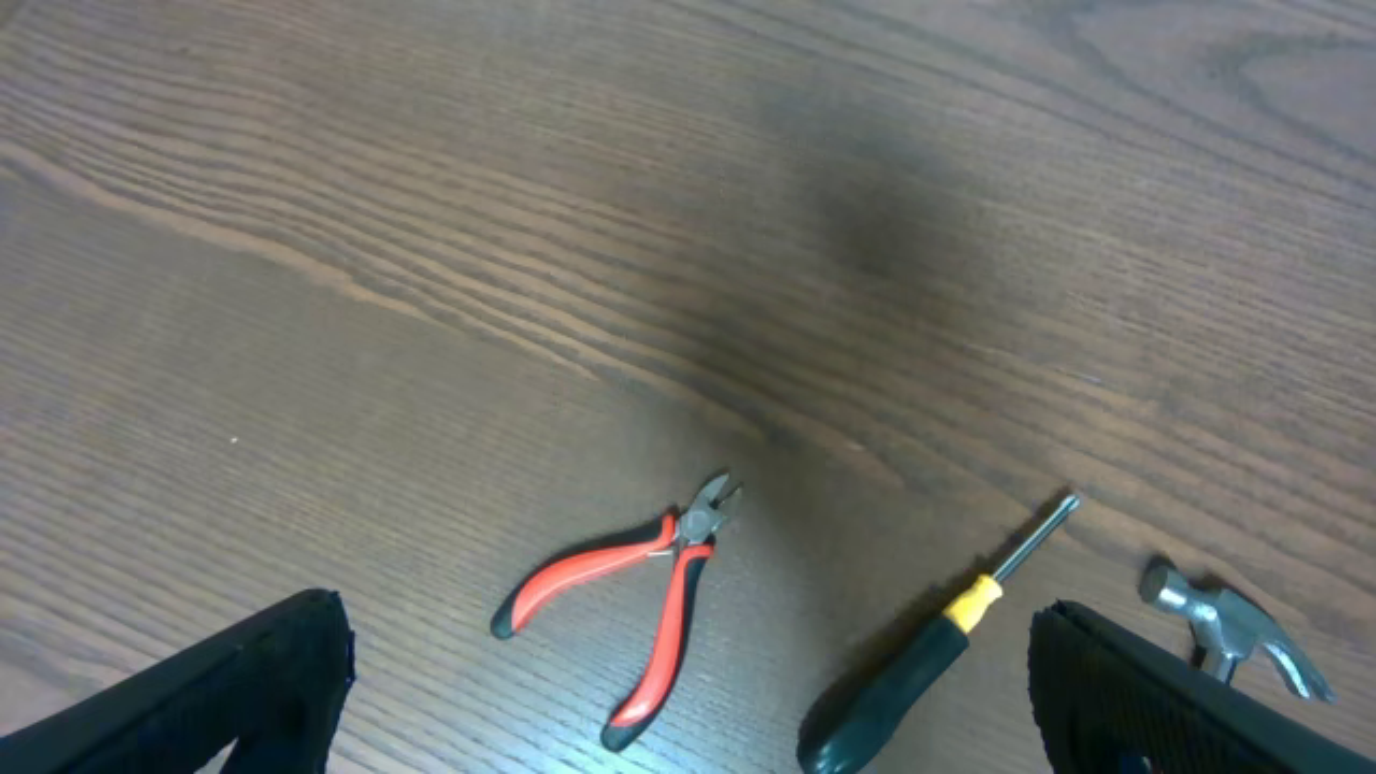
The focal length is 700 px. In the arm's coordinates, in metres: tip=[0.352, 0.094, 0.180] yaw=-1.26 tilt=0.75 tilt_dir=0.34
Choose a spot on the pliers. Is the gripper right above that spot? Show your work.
Pliers: pixel (676, 536)
Where the gripper would land: (702, 610)
Error right in the picture ≈ -0.011 m
Error up in the picture ≈ 0.029 m
Picture right, in the arm's axes = (cos(yaw), sin(yaw)) = (cos(-1.26), sin(-1.26)) = (0.306, -0.952)
Picture up, in the arm's axes = (-sin(yaw), cos(yaw)) = (0.952, 0.306)
Move = error right × picture right + error up × picture up = -0.011 × (0.306, -0.952) + 0.029 × (0.952, 0.306) = (0.024, 0.019) m
Goal = tip + move = (0.352, 0.094) + (0.024, 0.019) = (0.376, 0.113) m
Distance to move = √(0.024² + 0.019²) = 0.031 m
Lined up (within 0.02 m)? 0.031 ≥ 0.02, so no
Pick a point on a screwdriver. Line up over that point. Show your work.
Screwdriver: pixel (843, 738)
Where the gripper would land: (702, 610)
Error right in the picture ≈ 0.051 m
Error up in the picture ≈ -0.044 m
Picture right, in the arm's axes = (cos(yaw), sin(yaw)) = (cos(-1.26), sin(-1.26)) = (0.306, -0.952)
Picture up, in the arm's axes = (-sin(yaw), cos(yaw)) = (0.952, 0.306)
Move = error right × picture right + error up × picture up = 0.051 × (0.306, -0.952) + (-0.044) × (0.952, 0.306) = (-0.026, -0.062) m
Goal = tip + move = (0.352, 0.094) + (-0.026, -0.062) = (0.326, 0.032) m
Distance to move = √((-0.026)² + (-0.062)²) = 0.067 m
Lined up before the move (within 0.02 m)? 0.067 ≥ 0.02, so no
